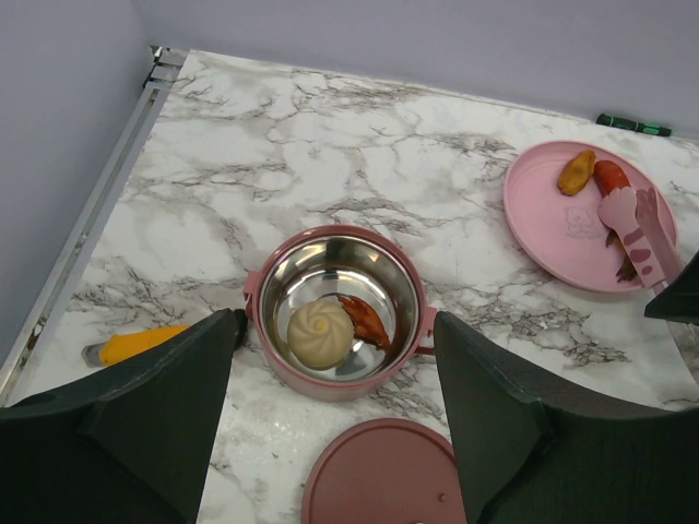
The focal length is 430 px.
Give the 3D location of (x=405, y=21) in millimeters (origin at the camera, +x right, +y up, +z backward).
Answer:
(63, 293, -506)

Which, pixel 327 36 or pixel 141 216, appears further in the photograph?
pixel 327 36

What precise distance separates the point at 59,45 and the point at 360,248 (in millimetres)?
357

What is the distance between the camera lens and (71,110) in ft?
1.45

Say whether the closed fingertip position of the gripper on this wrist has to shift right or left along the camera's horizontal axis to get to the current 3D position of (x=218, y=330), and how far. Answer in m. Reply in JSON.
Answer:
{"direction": "left", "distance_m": 0.034}

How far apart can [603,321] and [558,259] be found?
0.257ft

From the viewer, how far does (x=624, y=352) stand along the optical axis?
0.43m

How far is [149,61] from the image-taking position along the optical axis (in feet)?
1.88

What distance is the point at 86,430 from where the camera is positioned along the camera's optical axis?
66mm

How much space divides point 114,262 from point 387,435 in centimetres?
30.9

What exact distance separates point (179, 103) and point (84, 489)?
0.54 meters

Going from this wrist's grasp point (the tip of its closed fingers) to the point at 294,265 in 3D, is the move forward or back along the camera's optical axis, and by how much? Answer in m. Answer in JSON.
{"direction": "forward", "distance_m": 0.239}

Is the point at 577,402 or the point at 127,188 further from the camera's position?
the point at 127,188

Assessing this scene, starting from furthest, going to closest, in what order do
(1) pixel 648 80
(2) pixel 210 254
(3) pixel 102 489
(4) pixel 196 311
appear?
(1) pixel 648 80 → (2) pixel 210 254 → (4) pixel 196 311 → (3) pixel 102 489

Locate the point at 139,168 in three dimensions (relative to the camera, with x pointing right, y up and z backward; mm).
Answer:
(-237, 109, -472)

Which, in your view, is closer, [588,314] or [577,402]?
[577,402]

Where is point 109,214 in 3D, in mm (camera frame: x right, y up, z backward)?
(-259, 56, -452)

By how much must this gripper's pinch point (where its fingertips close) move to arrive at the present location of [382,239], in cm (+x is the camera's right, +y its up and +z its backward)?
(3.3, 4.4, -23.6)

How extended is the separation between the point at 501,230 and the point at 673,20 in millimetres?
293

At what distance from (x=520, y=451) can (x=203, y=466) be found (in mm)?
86

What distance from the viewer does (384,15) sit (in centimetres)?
50.3

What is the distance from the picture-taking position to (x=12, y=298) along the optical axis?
397mm

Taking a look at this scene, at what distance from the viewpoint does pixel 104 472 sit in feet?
0.23

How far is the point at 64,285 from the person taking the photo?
42.0 centimetres

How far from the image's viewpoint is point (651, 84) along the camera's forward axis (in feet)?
1.74

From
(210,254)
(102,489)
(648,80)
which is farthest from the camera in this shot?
(648,80)

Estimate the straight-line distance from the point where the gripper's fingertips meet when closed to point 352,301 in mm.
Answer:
256
